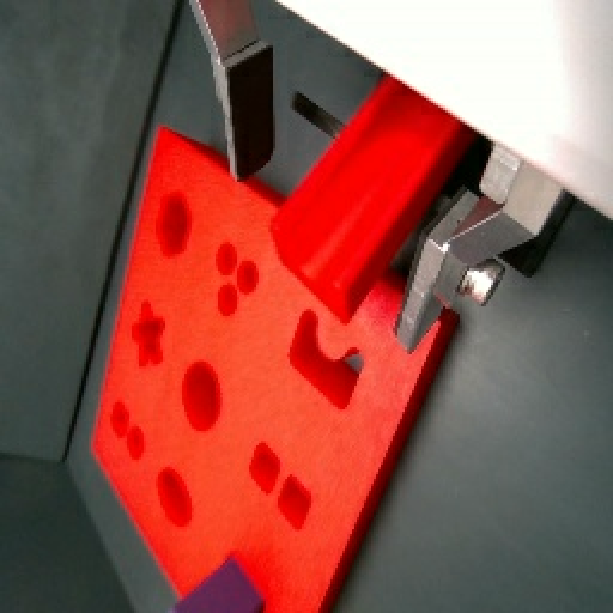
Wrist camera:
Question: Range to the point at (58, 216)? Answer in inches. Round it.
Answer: Approximately 15 in.

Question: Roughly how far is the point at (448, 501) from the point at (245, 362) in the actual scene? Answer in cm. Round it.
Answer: Approximately 14 cm.

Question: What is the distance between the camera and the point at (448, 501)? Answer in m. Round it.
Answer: Approximately 0.22 m.

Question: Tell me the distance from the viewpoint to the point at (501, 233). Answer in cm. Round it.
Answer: Approximately 9 cm.

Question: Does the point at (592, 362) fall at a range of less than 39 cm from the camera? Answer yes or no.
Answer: Yes.

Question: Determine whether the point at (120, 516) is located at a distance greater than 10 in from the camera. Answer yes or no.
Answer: Yes.

